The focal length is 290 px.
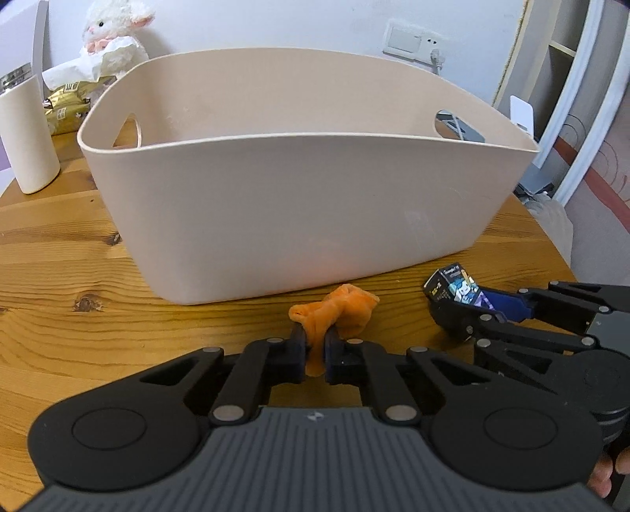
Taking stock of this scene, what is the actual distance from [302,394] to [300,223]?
3.67 inches

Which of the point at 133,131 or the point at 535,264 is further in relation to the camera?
the point at 133,131

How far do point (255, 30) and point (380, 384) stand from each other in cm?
65.0

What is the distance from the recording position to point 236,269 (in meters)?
0.141

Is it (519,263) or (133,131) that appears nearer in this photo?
(519,263)

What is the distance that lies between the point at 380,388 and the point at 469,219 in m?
0.153

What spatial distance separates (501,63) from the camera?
22.39 inches

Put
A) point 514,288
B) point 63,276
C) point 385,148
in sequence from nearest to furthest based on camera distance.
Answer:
point 385,148 < point 63,276 < point 514,288

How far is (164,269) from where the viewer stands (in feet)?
0.417

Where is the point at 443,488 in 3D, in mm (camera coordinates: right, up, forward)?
(22, -40, 34)

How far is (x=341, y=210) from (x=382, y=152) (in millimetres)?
32

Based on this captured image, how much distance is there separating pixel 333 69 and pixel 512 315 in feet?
0.896

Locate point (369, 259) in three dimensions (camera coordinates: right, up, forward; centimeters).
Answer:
(3.3, -0.3, 17.2)

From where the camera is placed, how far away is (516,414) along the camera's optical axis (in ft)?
0.161

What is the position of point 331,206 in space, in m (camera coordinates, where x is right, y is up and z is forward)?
(0.007, 0.020, 0.123)

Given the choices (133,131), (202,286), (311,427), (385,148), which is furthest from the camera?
(133,131)

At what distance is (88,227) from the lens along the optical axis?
0.203 m

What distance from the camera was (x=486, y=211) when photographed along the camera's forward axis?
0.182 meters

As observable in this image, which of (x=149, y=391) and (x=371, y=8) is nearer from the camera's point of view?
(x=149, y=391)

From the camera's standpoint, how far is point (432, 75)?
0.255 m

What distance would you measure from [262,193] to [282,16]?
1.911 feet

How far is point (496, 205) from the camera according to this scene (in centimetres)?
18.5

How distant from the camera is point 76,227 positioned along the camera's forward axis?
20.1 cm
